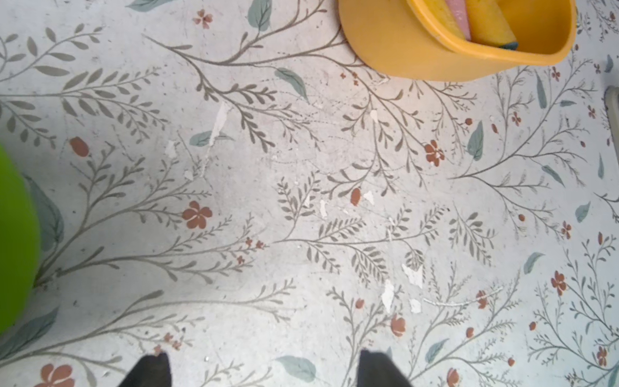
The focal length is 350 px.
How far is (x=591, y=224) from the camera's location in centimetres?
36.9

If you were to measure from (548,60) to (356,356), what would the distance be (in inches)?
7.88

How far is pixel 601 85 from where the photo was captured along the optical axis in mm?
415

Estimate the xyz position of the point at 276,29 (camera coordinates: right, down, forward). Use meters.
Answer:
(-0.021, -0.093, 0.208)

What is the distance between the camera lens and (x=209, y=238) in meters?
0.176

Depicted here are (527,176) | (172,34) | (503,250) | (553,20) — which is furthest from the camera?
(527,176)

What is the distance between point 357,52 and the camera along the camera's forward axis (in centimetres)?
23.0

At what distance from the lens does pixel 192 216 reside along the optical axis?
172 mm

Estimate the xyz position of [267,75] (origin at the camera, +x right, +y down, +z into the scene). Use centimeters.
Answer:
(-2.6, -6.5, 20.2)

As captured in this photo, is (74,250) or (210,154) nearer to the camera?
(74,250)

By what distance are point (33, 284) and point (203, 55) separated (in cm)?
12.9

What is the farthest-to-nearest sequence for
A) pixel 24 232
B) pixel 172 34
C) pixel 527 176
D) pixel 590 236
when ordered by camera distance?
pixel 590 236 > pixel 527 176 > pixel 172 34 > pixel 24 232

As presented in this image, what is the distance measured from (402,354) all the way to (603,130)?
13.01 inches

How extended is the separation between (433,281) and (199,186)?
6.66 inches

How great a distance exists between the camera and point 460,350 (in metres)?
0.262

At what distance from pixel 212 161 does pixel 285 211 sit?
0.049 meters

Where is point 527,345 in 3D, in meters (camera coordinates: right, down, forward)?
(0.160, 0.105, 0.301)

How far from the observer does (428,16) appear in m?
0.181

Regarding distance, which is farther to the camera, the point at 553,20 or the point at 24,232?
the point at 553,20

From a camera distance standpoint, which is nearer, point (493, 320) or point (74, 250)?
point (74, 250)

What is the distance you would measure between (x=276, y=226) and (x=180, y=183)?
0.057 meters

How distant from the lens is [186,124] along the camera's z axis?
0.570ft

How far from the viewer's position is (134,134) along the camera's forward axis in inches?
6.29
